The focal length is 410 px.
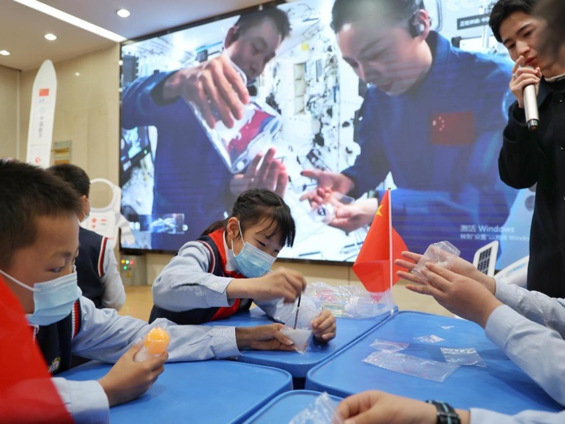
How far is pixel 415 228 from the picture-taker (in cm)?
317

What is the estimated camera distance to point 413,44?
10.4 feet

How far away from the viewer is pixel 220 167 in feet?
13.2

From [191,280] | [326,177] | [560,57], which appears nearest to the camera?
[560,57]

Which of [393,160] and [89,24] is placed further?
[89,24]

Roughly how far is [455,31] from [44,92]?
12.7 feet

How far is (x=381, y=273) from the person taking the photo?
1.71m

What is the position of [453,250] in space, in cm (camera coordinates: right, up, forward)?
(50, -11, 121)

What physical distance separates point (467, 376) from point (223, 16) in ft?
12.9

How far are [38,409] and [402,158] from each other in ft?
9.97

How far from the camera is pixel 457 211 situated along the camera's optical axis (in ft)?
10.0

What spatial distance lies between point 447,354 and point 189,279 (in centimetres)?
76

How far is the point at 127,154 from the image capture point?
4584 mm

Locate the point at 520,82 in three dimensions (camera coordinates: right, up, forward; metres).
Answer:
(0.73, 0.40, 1.29)

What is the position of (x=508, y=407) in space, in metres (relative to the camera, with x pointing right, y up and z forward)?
(0.42, -0.37, 0.79)

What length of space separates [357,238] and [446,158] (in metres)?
0.90

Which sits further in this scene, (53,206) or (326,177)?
(326,177)

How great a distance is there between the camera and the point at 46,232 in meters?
0.74

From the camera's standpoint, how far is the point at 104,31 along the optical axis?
4.45 m

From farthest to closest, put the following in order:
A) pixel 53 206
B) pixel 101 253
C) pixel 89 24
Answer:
pixel 89 24 > pixel 101 253 > pixel 53 206

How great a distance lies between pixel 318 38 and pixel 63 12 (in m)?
2.59

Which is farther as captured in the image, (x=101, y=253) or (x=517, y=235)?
(x=517, y=235)

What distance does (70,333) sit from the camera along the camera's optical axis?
99 centimetres
